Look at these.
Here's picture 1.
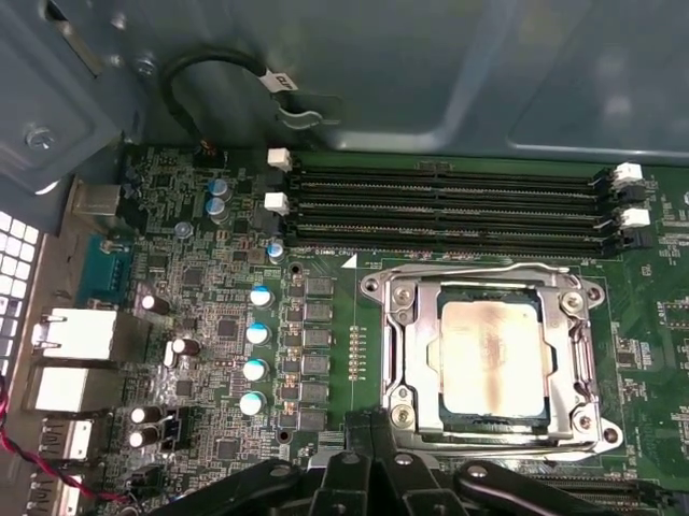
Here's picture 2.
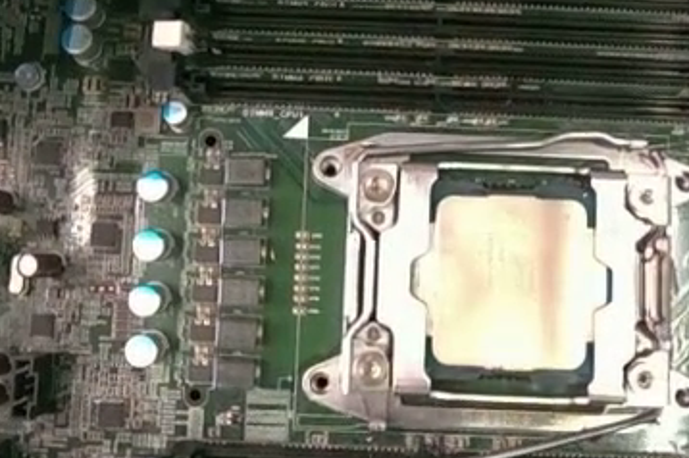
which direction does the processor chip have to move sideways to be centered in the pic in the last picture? Left.
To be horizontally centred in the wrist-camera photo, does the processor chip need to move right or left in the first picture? Left.
